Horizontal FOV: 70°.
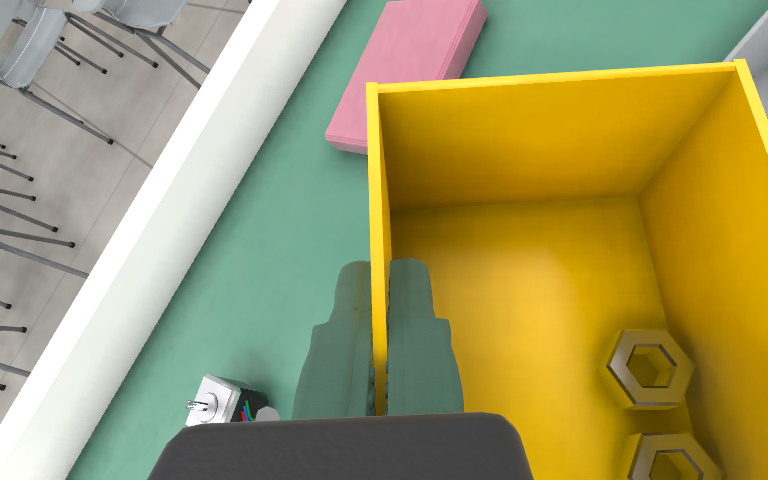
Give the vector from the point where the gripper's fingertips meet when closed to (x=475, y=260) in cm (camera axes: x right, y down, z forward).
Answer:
(3.3, -0.6, 3.6)

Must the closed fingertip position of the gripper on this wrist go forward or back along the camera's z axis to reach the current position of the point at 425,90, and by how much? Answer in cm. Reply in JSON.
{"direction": "back", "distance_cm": 2.0}

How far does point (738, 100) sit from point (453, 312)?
0.347 feet

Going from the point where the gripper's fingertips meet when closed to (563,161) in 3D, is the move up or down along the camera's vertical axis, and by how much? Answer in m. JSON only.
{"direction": "up", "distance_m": 0.040}

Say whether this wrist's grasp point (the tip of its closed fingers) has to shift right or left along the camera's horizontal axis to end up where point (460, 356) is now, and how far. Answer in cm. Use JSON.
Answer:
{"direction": "right", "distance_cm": 2.6}

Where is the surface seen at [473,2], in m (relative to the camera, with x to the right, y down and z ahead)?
(0.069, -0.184, 0.429)

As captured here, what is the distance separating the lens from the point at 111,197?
2577 millimetres

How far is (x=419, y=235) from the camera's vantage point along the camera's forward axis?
209 millimetres

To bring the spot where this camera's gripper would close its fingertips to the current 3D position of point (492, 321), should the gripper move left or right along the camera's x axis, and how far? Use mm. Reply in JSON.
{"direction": "right", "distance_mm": 38}

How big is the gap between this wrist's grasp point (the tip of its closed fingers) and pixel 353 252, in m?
0.272

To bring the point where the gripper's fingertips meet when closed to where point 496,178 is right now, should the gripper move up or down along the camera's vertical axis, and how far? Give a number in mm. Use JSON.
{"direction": "up", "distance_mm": 35}

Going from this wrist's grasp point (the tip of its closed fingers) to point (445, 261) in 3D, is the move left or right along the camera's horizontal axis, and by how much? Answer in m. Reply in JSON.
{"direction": "right", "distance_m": 0.022}

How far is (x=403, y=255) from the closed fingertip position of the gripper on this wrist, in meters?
0.040

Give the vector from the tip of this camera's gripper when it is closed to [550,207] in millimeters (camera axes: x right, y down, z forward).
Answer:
(63, -26, 43)

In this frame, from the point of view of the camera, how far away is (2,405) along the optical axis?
8.060 ft

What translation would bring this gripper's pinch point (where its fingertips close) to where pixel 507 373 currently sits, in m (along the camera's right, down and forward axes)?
(0.041, 0.031, 0.019)

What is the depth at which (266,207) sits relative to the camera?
52.6cm

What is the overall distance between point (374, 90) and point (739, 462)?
14.3 cm

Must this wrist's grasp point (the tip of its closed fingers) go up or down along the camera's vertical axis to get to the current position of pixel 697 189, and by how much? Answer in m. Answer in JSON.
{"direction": "up", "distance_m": 0.029}

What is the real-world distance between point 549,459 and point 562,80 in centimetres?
11.6
